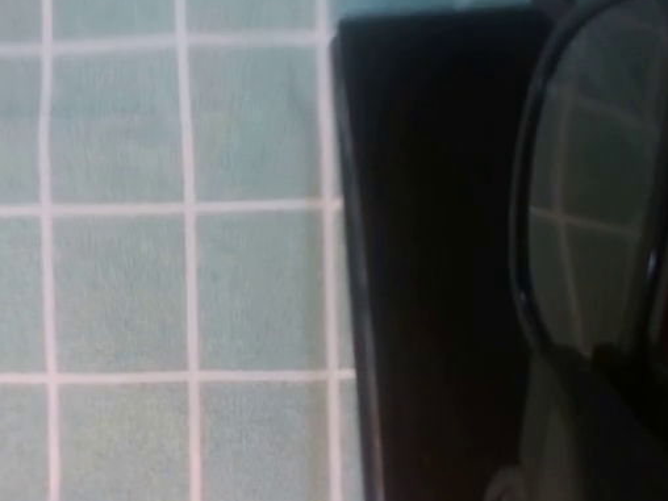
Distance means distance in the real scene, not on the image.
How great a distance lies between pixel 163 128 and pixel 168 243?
35 millimetres

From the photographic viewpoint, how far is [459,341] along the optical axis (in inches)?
8.49

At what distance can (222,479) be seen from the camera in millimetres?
235

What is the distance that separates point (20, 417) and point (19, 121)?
3.54 inches

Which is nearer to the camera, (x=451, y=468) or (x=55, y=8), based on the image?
(x=451, y=468)

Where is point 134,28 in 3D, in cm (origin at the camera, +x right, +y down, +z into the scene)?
(-6.1, -6.8, 24.5)

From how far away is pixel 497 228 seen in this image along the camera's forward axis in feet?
0.71

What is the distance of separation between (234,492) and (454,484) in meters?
0.07

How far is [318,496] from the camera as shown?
0.23 meters

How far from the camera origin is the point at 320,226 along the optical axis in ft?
0.79

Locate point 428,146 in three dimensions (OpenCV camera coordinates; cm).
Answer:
(2.6, -2.9, 22.2)

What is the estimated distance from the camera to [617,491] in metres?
0.08

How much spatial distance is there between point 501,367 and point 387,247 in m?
0.04

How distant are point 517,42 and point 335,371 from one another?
4.19 inches

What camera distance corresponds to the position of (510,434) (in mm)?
211

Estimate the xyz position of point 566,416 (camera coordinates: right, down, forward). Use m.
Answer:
(0.030, 0.022, 0.106)

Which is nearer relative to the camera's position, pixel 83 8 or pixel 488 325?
pixel 488 325

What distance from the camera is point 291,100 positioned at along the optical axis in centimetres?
24.2

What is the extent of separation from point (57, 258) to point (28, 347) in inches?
1.11

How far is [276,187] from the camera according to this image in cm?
24.1
